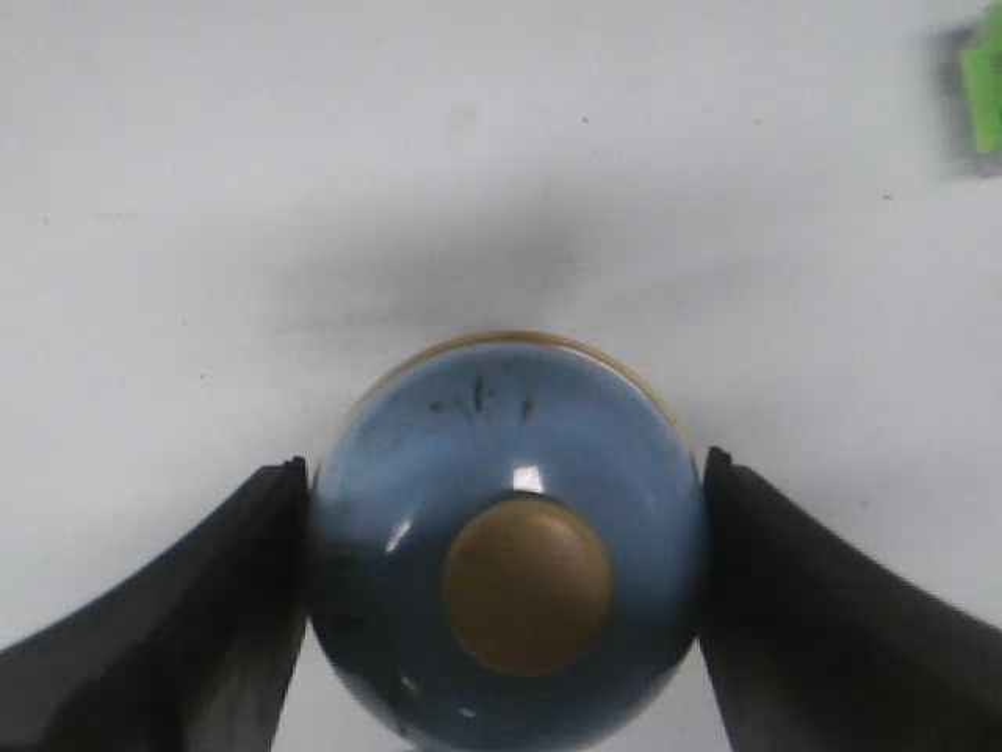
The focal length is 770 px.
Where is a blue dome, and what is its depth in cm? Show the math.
Position in the image: (392, 470)
Edge pixels: (307, 548), (706, 537)
Size in the image = sqrt((706 - 307)^2 + (548 - 537)^2) = 399 px
Real size: about 5.2 cm
Distance from the camera = focal length * real size / size in the image = 770 * 5.2 / 399 = 10.0 cm
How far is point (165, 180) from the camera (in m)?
0.179
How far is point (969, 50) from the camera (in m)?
0.170
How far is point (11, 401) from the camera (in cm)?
17.7
